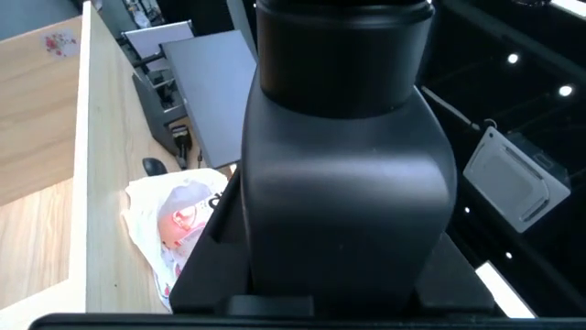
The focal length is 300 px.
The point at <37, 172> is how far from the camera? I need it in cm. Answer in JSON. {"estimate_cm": 105.6}
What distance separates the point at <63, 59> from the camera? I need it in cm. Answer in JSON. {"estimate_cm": 86.5}
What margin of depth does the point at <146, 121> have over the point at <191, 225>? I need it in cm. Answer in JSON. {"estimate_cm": 27.0}
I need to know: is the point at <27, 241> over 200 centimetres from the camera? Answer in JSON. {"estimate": false}
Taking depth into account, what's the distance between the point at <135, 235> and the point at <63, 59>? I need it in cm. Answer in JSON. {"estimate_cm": 71.3}
